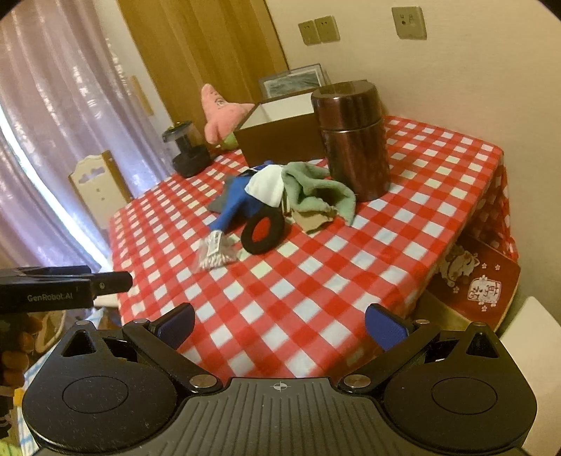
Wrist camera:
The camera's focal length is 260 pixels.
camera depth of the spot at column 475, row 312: 0.436 m
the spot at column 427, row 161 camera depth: 0.459 m
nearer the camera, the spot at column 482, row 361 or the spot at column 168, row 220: the spot at column 482, row 361
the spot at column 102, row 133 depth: 1.227 m
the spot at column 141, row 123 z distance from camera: 1.334 m
